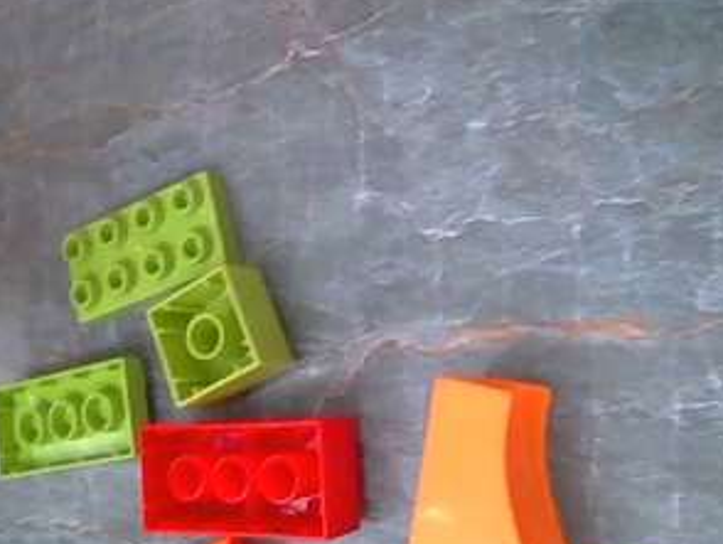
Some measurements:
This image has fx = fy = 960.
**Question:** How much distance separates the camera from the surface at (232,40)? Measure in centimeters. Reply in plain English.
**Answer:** The distance between the camera and the surface at (232,40) comes out to 30.7 cm.

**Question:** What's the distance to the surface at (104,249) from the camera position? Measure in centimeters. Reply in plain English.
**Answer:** Seen from the camera, the surface at (104,249) lies at a depth of 31.3 cm.

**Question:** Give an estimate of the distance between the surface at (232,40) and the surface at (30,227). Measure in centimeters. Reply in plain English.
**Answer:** Taking depth into account, the surface at (232,40) and the surface at (30,227) are 10.6 cm apart.

